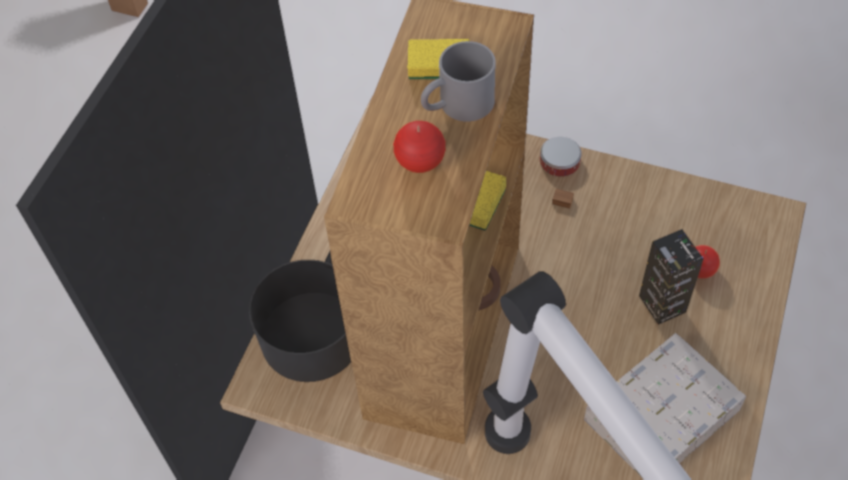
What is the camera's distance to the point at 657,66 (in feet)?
11.549

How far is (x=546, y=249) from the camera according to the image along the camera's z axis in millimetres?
2191

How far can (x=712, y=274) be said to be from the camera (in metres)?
2.112

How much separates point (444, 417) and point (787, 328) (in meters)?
1.440

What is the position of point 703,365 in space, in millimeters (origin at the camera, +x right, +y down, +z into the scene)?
(498, 224, 1973)

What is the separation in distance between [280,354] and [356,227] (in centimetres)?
56.7

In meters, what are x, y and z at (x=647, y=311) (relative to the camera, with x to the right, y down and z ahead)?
(0.425, 0.136, 2.105)

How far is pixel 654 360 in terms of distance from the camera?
1.982 m

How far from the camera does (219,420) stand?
261.9 cm

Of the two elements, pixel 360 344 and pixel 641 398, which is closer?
pixel 360 344

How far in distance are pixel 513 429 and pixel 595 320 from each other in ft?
1.017

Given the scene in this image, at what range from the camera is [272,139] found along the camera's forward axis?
8.108 ft

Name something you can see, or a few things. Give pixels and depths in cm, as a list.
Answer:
- pot (301, 321): 211.5 cm
- block (562, 198): 223.5 cm

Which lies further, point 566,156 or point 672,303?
point 566,156

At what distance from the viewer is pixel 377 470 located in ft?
9.175

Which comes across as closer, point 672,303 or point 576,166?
point 672,303

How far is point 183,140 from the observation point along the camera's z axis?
6.719 ft

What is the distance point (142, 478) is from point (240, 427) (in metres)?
0.289
